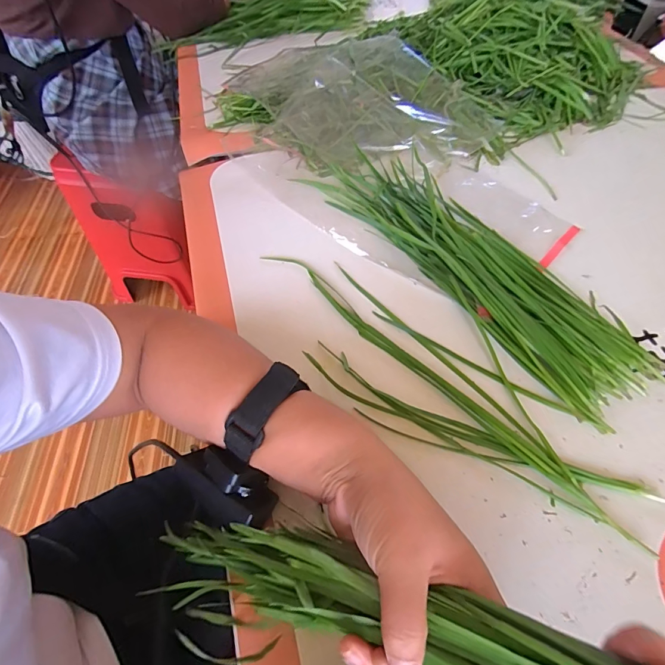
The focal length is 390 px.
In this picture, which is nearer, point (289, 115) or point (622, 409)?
point (622, 409)

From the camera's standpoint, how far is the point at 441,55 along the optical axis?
575 millimetres

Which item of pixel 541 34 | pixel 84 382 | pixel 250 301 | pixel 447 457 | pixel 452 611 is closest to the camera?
pixel 452 611

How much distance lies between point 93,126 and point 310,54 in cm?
52.6

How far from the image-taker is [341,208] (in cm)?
45.6

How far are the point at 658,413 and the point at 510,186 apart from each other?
0.286m

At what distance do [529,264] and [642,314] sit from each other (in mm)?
108

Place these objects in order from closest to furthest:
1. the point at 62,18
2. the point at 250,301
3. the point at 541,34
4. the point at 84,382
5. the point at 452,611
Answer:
the point at 452,611
the point at 84,382
the point at 250,301
the point at 541,34
the point at 62,18

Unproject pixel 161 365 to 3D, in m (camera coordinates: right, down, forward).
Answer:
(-0.121, 0.023, 0.278)

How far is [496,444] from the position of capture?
0.303 meters

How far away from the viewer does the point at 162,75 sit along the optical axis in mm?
887

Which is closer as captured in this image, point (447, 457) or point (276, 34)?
point (447, 457)

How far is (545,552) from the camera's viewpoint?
0.857 feet

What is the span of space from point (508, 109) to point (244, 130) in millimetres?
359

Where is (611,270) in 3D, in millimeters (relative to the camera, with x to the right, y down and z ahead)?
(279, -62, 393)

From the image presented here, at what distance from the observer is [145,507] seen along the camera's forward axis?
414mm

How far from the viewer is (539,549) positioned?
262 mm

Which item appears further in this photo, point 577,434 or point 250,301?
point 250,301

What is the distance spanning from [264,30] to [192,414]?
29.81 inches

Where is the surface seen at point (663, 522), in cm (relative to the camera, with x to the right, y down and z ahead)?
(22.5, 12.9, 26.7)

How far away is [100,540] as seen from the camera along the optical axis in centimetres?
38.5

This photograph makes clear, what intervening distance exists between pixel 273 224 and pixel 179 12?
0.588 metres

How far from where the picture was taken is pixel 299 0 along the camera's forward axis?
73.0 centimetres
